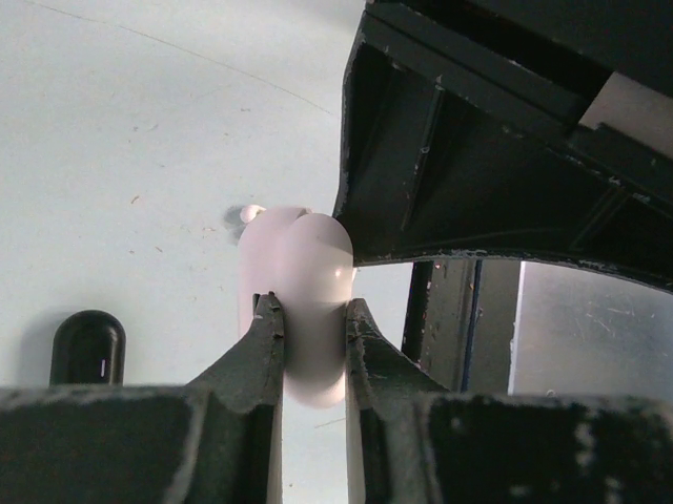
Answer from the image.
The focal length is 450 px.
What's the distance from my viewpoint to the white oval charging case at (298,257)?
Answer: 0.132m
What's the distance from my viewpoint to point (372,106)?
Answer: 0.116m
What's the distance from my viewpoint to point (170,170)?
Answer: 0.319m
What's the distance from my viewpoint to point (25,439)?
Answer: 0.031m
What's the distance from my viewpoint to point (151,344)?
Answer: 0.302m
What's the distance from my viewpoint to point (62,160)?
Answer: 0.285m
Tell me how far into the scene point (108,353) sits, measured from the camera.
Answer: 0.270m
